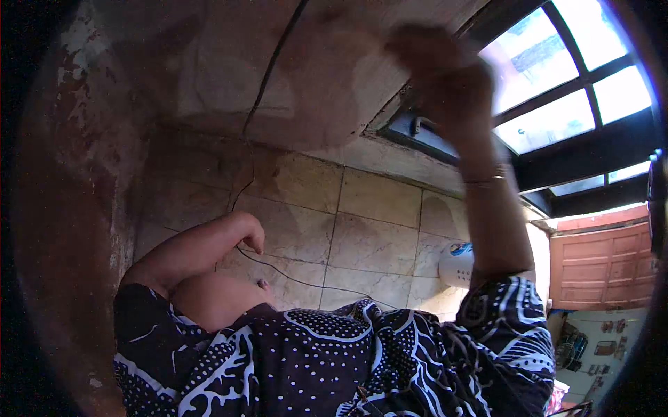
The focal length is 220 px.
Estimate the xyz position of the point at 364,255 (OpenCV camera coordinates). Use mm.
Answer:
(78, 152, 620)

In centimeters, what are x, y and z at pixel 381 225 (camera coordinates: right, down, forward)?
(13.6, 6.6, 65.7)

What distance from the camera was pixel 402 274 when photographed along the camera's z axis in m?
0.651

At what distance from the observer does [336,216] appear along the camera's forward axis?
0.618 m

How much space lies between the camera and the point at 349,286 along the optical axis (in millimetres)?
591

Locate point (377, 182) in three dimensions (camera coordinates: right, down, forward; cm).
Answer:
(12.7, -7.2, 67.6)

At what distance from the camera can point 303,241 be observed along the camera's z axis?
58.1 cm

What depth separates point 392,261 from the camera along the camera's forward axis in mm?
649

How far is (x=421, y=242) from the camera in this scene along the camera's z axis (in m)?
0.696

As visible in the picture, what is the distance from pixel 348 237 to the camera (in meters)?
0.618

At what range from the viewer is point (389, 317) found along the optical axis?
10.17 inches

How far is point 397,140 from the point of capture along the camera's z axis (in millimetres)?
475
